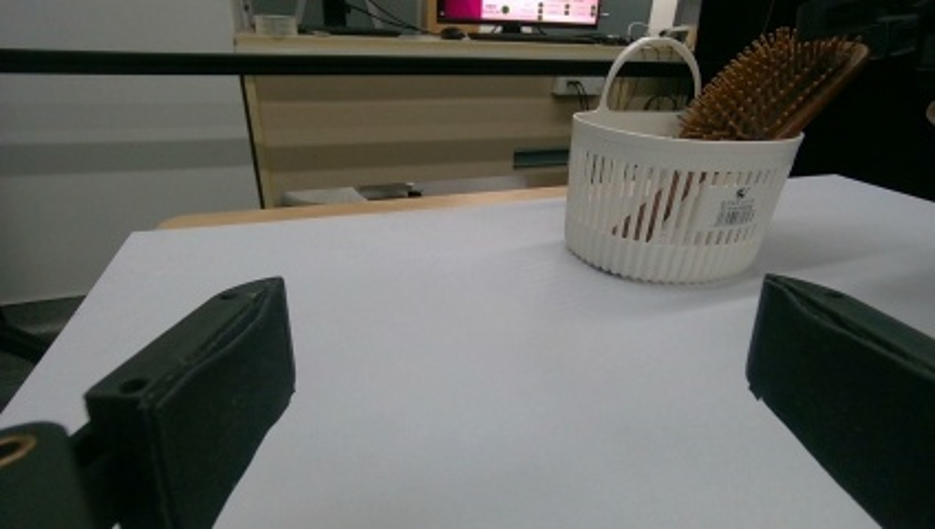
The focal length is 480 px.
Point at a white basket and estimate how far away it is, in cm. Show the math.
Pixel: (673, 197)
Opposite edges: (574, 129), (773, 207)
Size in the image = sqrt((773 - 574)**2 + (207 - 129)**2) = 214 px
Actual size ~ 14.4 cm
Depth = focal length * actual size / size in the image = 480 * 14.4 / 214 = 32.3 cm
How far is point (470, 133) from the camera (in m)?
1.526
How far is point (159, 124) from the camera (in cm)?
119.7
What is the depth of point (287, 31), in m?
1.234
